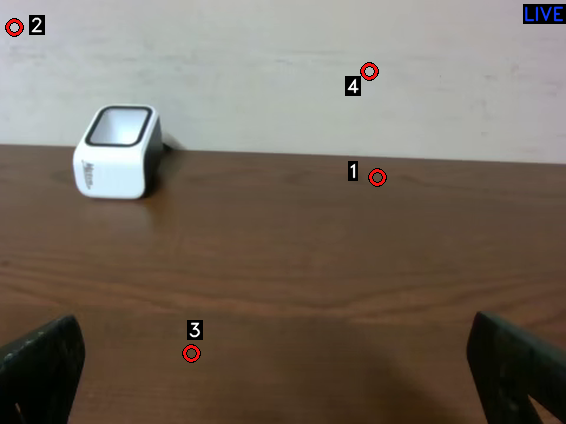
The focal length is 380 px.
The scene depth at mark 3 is 27.8cm.
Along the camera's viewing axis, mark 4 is 53.7cm out.
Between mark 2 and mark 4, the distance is 50.4cm.
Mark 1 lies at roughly 53.8cm from the camera.
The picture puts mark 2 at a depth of 52.2cm.
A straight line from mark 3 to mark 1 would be 36.1cm long.
